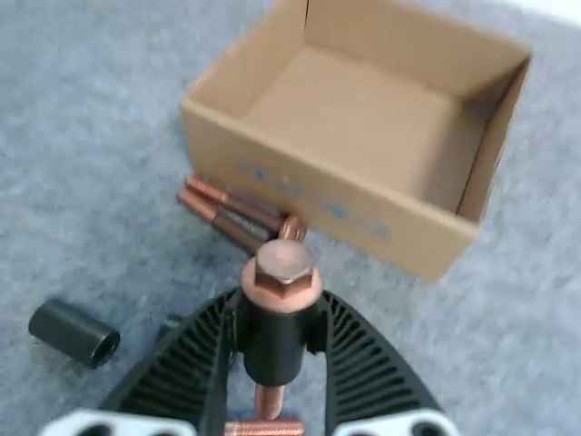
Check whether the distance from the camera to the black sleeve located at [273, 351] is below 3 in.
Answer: no
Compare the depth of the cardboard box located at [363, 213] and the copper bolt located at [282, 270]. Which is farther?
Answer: the cardboard box
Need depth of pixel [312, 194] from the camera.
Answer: approximately 8.1 in
